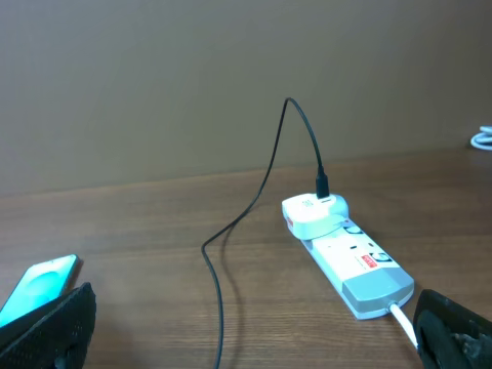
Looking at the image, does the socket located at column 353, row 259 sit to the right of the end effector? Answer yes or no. Yes
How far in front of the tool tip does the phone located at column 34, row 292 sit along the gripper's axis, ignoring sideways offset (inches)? Around 9.1 inches
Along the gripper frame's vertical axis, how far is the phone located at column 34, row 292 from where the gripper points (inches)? Down: 8.3 inches
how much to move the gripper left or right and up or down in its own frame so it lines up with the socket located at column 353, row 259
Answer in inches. Right: 3.8 inches, down: 5.4 inches
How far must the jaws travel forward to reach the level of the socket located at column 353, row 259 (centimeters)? Around 20.0 centimeters
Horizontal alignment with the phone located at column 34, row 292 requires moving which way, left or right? Left
